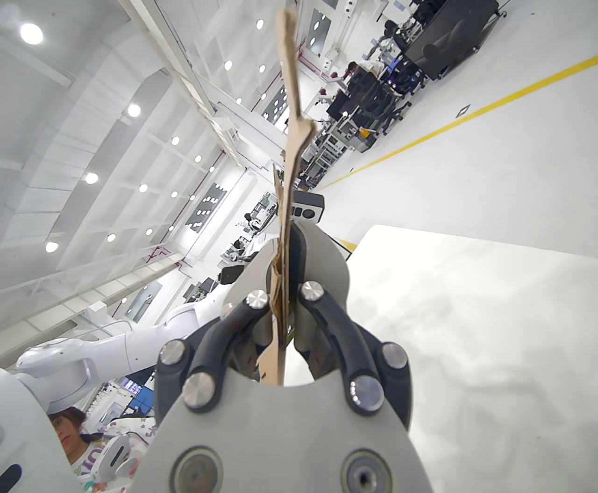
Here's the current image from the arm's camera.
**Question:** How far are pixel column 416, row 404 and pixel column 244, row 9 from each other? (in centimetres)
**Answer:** Around 590 centimetres

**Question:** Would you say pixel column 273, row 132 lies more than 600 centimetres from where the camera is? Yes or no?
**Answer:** No

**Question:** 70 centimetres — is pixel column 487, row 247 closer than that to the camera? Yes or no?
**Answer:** Yes

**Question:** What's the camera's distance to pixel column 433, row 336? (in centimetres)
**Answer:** Around 32 centimetres

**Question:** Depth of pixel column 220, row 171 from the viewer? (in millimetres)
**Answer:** Around 7086 millimetres

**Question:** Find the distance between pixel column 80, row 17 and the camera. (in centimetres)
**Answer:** Around 221 centimetres

